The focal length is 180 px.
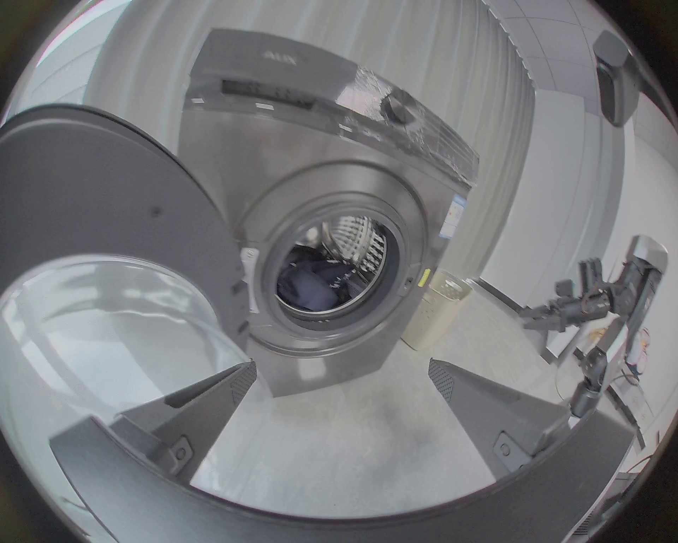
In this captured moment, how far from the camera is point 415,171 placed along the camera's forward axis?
292mm

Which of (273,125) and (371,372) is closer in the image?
(273,125)

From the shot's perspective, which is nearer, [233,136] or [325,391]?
[233,136]

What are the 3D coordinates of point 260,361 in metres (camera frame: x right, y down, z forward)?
(-0.187, 0.217, 0.394)

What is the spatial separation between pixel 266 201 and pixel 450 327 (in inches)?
52.06

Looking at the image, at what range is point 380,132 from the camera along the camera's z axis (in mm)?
229

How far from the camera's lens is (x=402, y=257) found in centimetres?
40.3

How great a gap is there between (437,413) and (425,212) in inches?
29.64

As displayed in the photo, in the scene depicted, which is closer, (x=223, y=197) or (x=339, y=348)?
(x=223, y=197)

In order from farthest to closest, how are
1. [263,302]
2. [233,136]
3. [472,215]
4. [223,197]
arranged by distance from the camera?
[472,215], [263,302], [223,197], [233,136]

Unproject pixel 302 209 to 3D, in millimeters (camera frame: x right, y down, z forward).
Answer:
(-54, -94, 267)

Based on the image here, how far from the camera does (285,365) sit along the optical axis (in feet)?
1.434

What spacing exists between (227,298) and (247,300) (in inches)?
1.97

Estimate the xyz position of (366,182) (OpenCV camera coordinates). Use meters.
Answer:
(0.045, -0.145, 0.280)

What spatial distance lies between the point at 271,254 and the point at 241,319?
0.358ft

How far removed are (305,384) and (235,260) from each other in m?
0.501

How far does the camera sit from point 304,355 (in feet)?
1.461

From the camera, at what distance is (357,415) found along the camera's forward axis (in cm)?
52.8

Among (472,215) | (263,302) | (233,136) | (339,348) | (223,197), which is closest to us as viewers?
(233,136)

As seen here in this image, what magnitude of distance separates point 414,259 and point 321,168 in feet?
1.010

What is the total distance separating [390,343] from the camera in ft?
1.960

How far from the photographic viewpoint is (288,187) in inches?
9.38

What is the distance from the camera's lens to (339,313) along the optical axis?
0.502m
